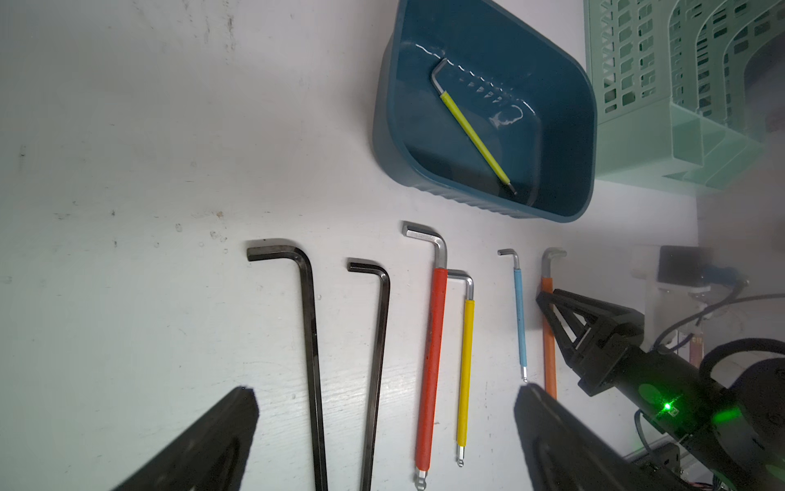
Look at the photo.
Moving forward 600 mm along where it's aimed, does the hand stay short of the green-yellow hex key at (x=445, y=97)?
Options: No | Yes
No
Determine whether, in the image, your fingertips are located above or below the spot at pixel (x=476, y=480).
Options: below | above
above
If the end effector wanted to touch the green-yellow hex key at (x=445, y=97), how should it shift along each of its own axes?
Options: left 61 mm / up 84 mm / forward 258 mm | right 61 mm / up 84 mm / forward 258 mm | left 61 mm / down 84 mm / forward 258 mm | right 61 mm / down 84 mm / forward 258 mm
right 61 mm / up 84 mm / forward 258 mm
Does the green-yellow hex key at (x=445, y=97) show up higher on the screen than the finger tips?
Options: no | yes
yes
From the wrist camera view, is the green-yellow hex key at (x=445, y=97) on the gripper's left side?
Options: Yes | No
No
